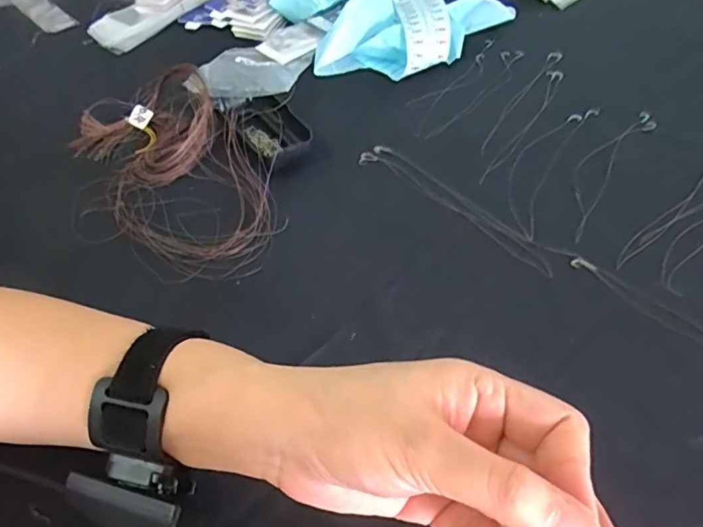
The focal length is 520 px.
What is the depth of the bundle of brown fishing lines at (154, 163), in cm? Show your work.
Edge pixels: (137, 96), (242, 275)
Actual size ≈ 17.2 cm
Size in pixels = √((242 - 137)² + (275 - 96)²) = 208 px
Distance from the camera = focal length × actual size / size in pixels = 520 × 17.2 / 208 = 43.0 cm
